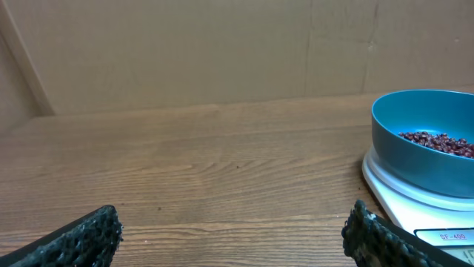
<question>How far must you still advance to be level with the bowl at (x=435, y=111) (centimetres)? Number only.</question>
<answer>24.9</answer>
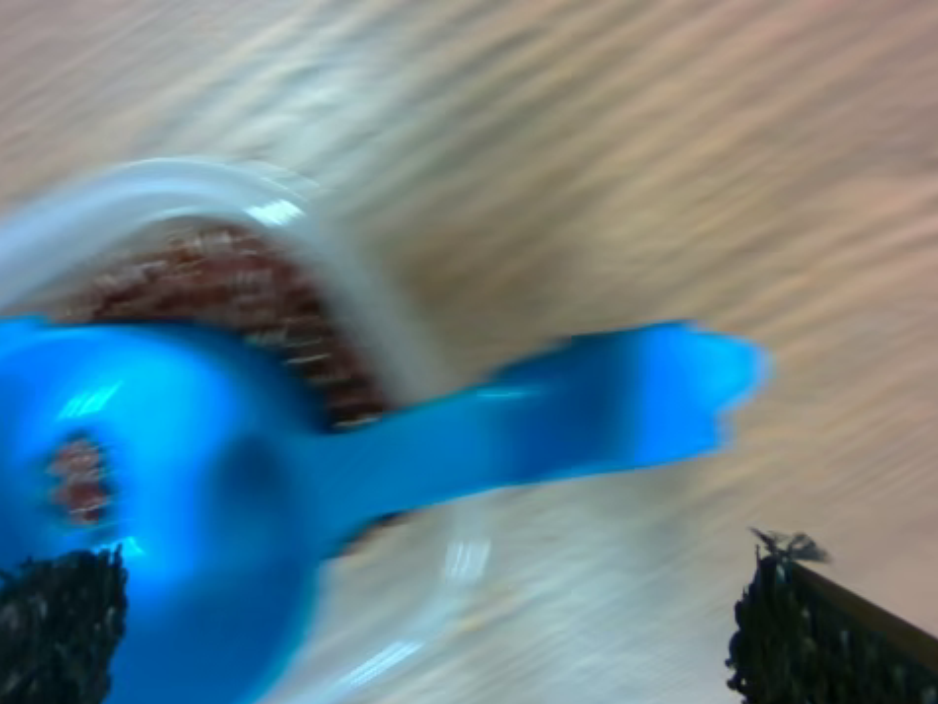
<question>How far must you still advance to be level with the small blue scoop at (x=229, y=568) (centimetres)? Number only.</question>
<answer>4.6</answer>
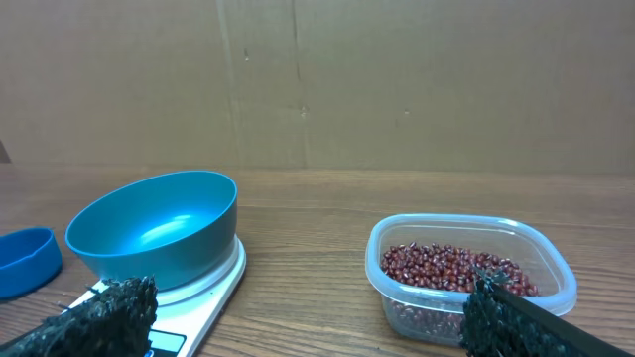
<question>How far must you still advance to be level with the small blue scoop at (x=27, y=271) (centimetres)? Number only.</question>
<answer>21.6</answer>
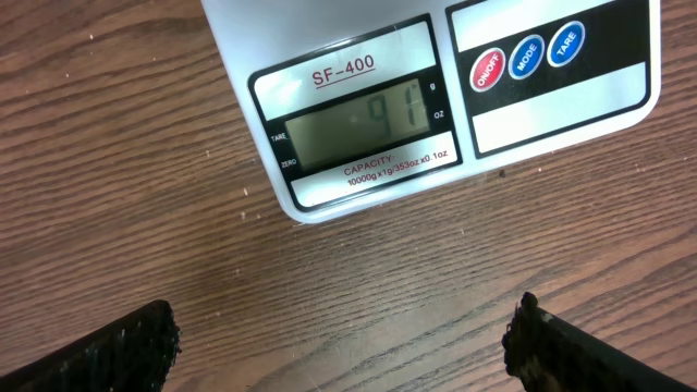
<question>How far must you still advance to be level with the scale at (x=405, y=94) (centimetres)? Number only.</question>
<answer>6.3</answer>
